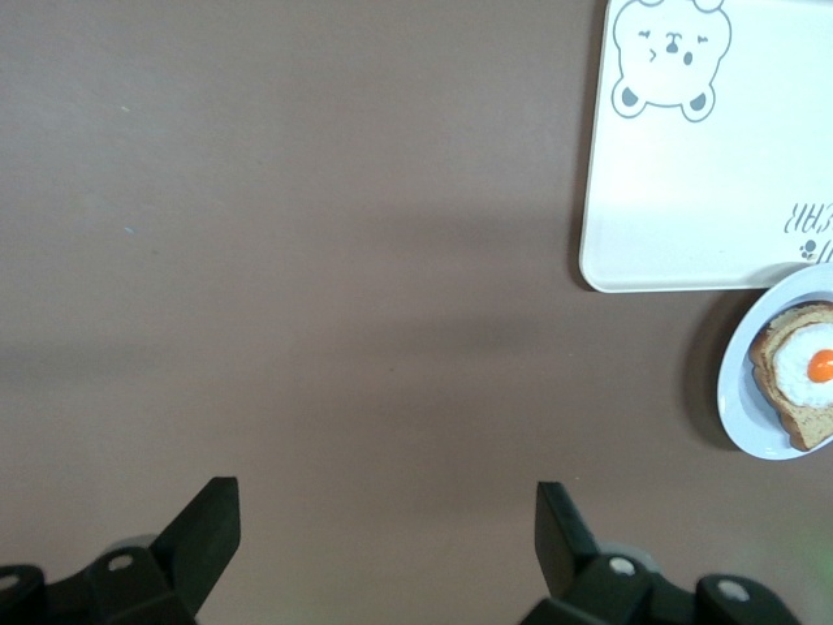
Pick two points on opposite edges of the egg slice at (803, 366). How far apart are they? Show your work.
Real size ≈ 8.2 cm
Edge pixels: (803, 328), (803, 405)
Apparent size = 405 - 328 = 77 px
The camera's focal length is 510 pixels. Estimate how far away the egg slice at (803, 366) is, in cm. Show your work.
Distance = focal length × real size / apparent size = 510 × 8.2 / 77 = 54.3 cm
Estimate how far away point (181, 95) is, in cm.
36.0
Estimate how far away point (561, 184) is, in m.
0.442
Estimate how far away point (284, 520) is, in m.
0.471
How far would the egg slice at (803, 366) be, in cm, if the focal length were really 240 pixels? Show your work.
Distance = focal length × real size / apparent size = 240 × 8.2 / 77 = 25.6 cm
